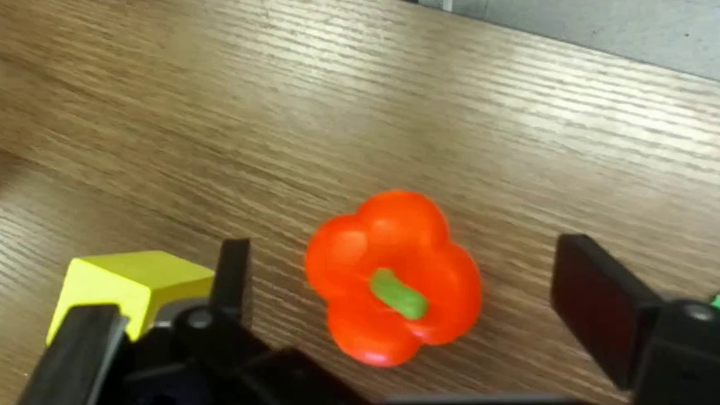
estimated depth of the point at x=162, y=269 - 8 inches
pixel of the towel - no towel visible
